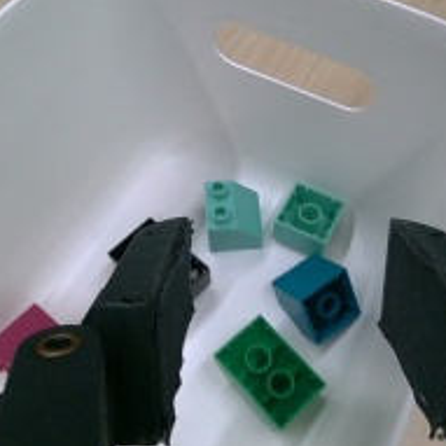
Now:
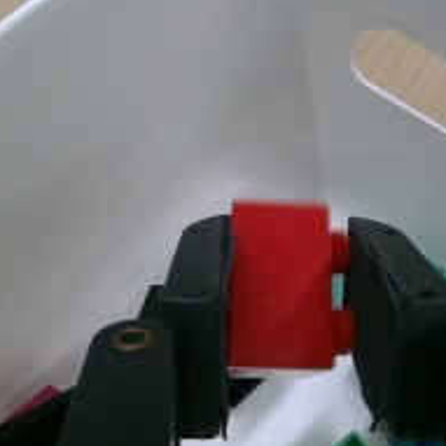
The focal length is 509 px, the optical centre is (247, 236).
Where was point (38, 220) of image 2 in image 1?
[7, 180]
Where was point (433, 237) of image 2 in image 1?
[319, 173]
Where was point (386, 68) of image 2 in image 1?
[290, 59]
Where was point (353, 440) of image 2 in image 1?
[259, 321]
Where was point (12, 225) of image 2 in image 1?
out of view
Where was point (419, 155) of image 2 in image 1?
[282, 108]
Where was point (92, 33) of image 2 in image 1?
[17, 49]
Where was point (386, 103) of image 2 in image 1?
[247, 74]
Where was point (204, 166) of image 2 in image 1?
[141, 148]
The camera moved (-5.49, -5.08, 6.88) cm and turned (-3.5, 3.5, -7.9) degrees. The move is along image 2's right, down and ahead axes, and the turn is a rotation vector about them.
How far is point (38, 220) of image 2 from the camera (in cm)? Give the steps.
Same point in image 1: (7, 180)
Lens distortion: small
With the camera's turn undone = (7, 180) rotated by (3.5, -3.5, 7.9) degrees = (-22, 110)
Parallax in y = 110 − 220 = -110 px
Pixels from centre = 110 − 236 = -126 px
Depth = (focal length × move down − pixels from centre × move ahead) ÷ parallax = (509 × (-5.08) − (-126) × 6.88) ÷ (-110) = (-2585.72 − (-866.88)) ÷ (-110) = -1718.84 ÷ (-110) = 15.6 cm
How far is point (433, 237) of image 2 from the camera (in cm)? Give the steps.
Same point in image 1: (319, 173)
Lens distortion: small
With the camera's turn undone = (319, 173) rotated by (3.5, -3.5, 7.9) degrees = (298, 150)
Parallax in x = 298 − 433 = -135 px
Pixels from centre = 298 − 247 = 51 px
Depth = (focal length × move right − pixels from centre × move ahead) ÷ parallax = (509 × (-5.49) − 51 × 6.88) ÷ (-135) = (-2794.41 − 350.88) ÷ (-135) = -3145.29 ÷ (-135) = 23.3 cm
